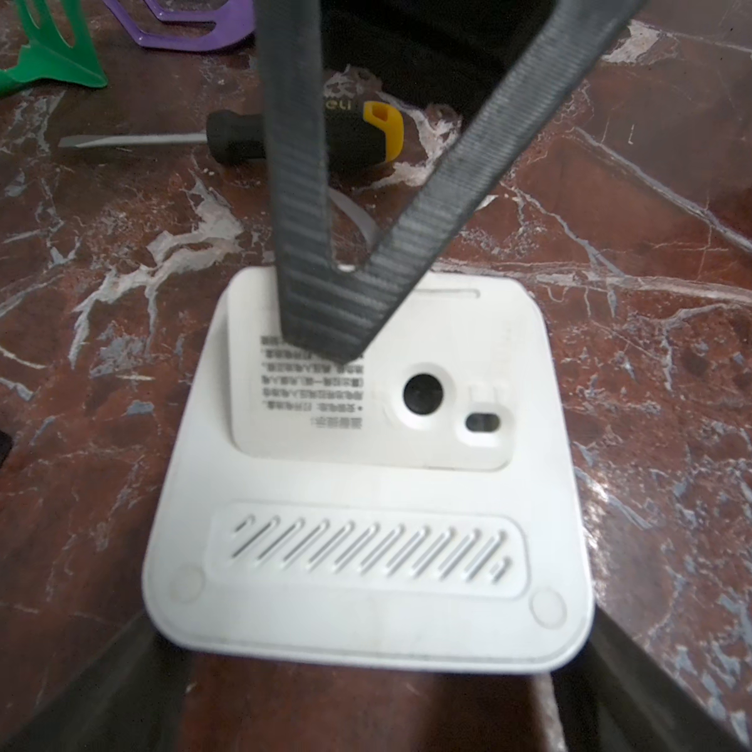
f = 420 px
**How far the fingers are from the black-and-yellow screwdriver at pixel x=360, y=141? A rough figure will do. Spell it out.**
one hundred sixty-eight millimetres

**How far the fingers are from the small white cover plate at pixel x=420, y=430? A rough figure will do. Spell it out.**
forty-three millimetres

